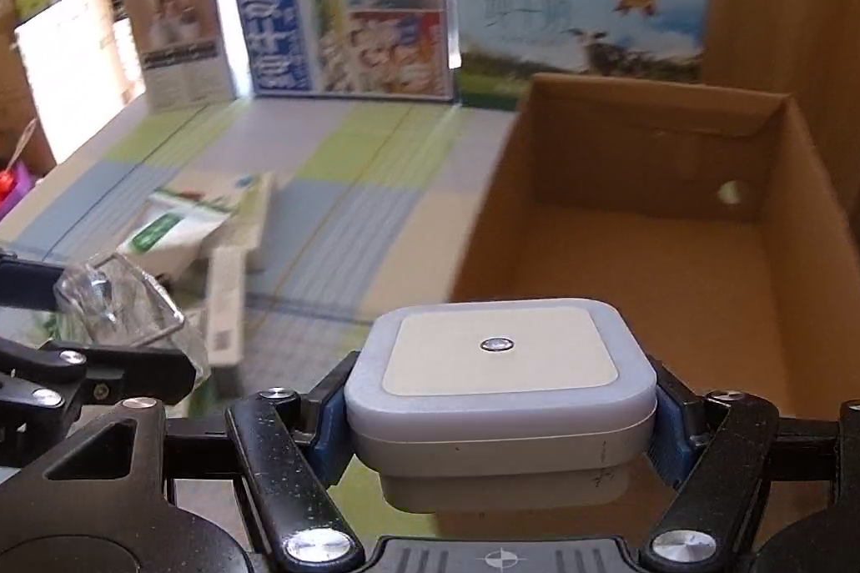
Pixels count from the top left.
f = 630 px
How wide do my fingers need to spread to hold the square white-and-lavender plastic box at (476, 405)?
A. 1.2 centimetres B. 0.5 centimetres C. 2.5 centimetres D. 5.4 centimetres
D. 5.4 centimetres
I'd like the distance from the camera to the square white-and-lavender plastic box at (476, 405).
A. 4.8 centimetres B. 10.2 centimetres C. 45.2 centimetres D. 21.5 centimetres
B. 10.2 centimetres
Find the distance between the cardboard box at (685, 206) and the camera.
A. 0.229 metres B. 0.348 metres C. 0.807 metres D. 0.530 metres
D. 0.530 metres
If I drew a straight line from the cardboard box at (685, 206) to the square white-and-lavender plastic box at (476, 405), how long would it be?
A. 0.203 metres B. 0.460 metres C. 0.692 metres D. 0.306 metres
B. 0.460 metres
